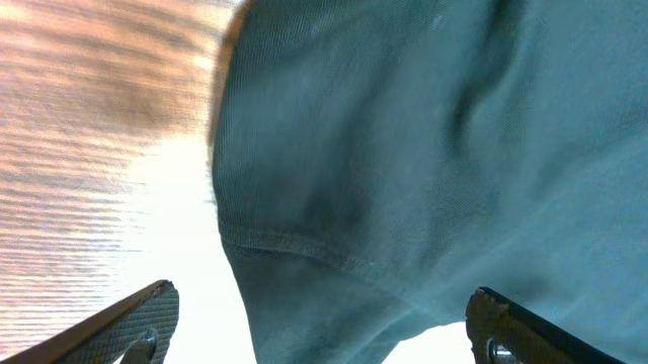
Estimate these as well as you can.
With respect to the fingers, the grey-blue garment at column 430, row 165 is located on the right.
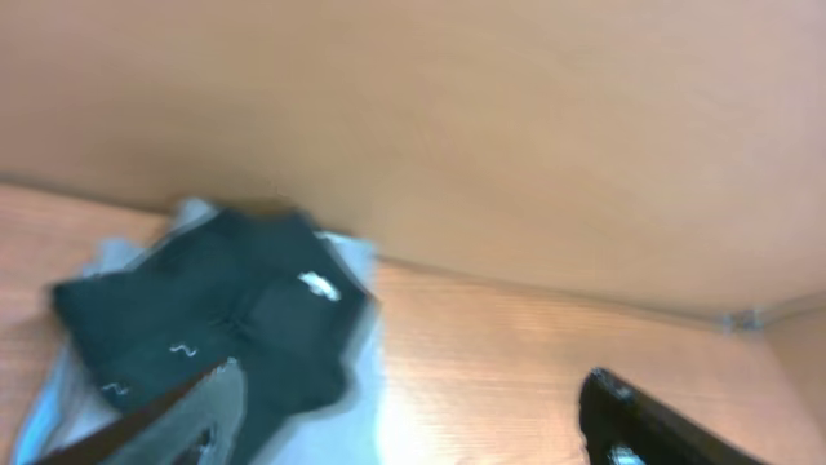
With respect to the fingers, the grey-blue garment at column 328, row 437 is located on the left.
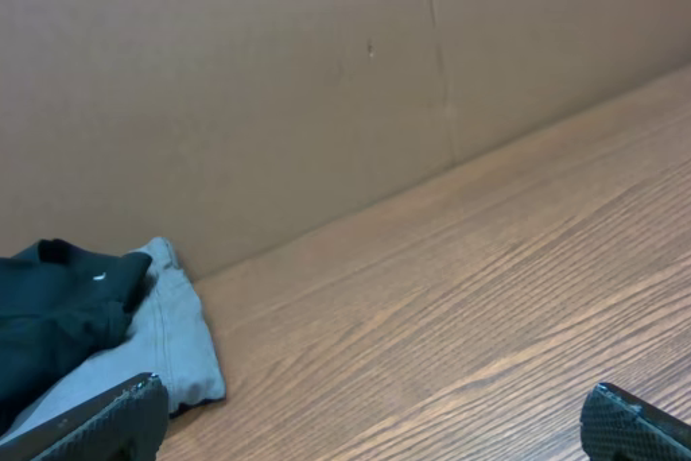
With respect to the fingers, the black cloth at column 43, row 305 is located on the left.
